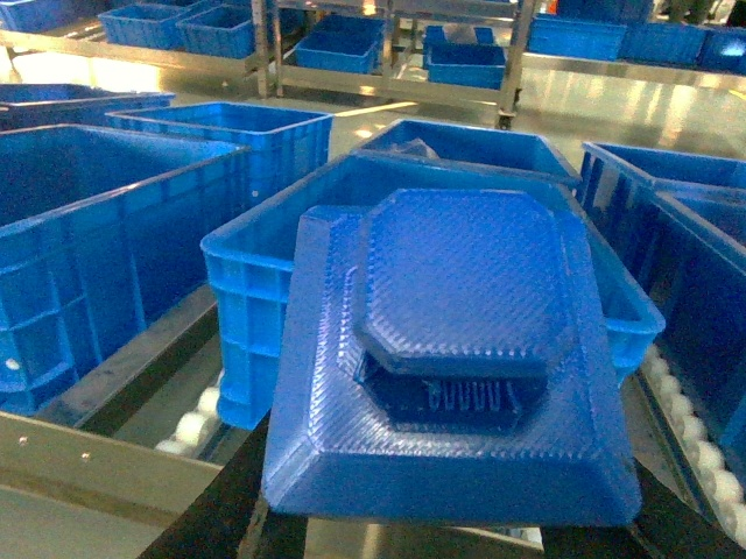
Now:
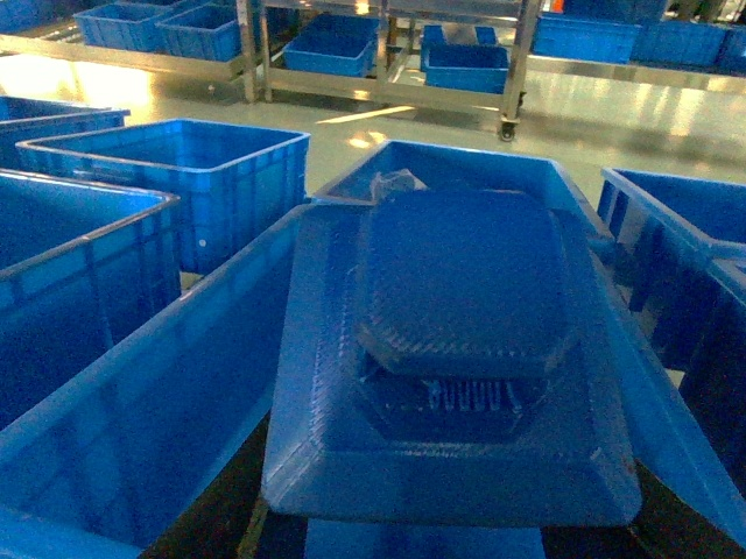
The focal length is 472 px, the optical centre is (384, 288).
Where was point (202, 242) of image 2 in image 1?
[254, 193]
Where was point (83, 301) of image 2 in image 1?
[193, 211]
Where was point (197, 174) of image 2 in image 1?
[254, 135]
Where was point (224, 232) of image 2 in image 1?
[271, 185]
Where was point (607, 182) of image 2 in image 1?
[587, 152]
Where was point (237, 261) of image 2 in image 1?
[308, 179]
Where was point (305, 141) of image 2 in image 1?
[329, 120]
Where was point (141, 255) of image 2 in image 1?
[227, 187]
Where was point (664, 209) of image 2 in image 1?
[626, 163]
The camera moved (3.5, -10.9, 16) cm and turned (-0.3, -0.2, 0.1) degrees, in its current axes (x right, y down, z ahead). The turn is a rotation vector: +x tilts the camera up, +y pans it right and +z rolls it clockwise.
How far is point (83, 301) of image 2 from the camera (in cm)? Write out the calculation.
Same point in image 1: (193, 211)
Lens distortion: small
Without the rotation = (193, 211) rotated by (0.3, 0.2, -0.1) degrees = (195, 209)
Parallax in x = 195 - 83 = 112 px
Pixels from centre = 195 - 384 = -189 px
Depth = (focal length × move right - pixels from centre × move ahead) / parallax = (472 × 3.5 - (-189) × 16) / 112 = (1652 - (-3024)) / 112 = 4676 / 112 = 41.8 cm
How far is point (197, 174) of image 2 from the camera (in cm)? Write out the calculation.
Same point in image 1: (254, 135)
Lens distortion: small
Without the rotation = (254, 135) rotated by (0.3, 0.2, -0.1) degrees = (255, 133)
Parallax in x = 255 - 197 = 58 px
Pixels from centre = 255 - 384 = -129 px
Depth = (focal length × move right - pixels from centre × move ahead) / parallax = (472 × 3.5 - (-129) × 16) / 58 = (1652 - (-2064)) / 58 = 3716 / 58 = 64.1 cm
